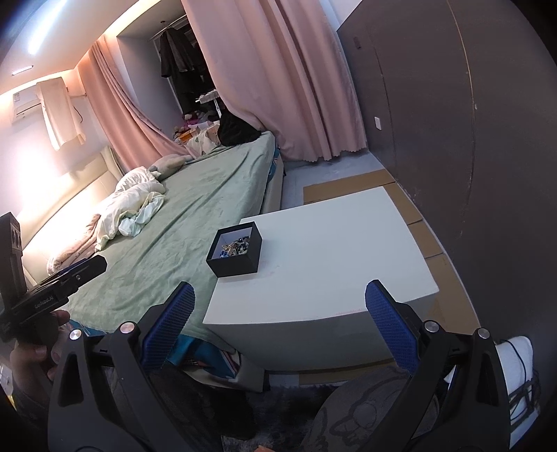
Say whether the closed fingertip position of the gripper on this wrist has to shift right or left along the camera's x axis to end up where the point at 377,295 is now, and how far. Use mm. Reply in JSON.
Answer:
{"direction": "right", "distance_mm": 50}

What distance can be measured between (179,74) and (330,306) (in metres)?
2.551

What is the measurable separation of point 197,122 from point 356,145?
1996mm

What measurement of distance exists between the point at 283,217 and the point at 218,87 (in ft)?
4.924

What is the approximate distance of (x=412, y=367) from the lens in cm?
5.7

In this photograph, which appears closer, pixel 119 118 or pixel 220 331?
pixel 220 331

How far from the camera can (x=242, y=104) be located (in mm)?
1570

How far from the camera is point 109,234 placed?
3.257 ft

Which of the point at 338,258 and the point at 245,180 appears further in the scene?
the point at 245,180

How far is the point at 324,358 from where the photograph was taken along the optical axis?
456 millimetres

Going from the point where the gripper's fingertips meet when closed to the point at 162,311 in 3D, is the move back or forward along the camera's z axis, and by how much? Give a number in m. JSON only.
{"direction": "back", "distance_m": 0.047}

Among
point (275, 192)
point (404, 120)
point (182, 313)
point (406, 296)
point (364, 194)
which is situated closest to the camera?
point (182, 313)

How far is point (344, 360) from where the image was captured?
0.468 meters

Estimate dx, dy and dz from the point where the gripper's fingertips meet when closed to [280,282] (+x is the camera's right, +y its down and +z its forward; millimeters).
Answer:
(1, 85, 296)

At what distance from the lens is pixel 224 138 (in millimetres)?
1714

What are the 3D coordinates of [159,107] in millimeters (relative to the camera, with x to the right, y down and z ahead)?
(-1469, -1417, 2054)

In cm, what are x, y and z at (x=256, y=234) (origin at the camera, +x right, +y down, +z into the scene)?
(-5.6, 2.8, 52.6)

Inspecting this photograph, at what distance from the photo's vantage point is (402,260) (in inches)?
13.89

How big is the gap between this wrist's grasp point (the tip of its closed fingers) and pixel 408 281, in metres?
0.294

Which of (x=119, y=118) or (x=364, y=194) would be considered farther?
(x=119, y=118)

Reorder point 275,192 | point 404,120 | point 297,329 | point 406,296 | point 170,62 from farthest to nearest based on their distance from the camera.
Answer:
point 170,62
point 275,192
point 404,120
point 297,329
point 406,296

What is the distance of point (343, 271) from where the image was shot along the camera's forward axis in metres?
0.392

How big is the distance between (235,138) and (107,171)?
178.8cm

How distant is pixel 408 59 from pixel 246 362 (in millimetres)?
1254

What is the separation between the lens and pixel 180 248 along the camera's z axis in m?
0.666

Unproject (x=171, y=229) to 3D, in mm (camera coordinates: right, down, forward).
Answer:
(-453, 29, 822)

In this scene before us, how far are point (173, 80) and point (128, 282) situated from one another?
227.4cm
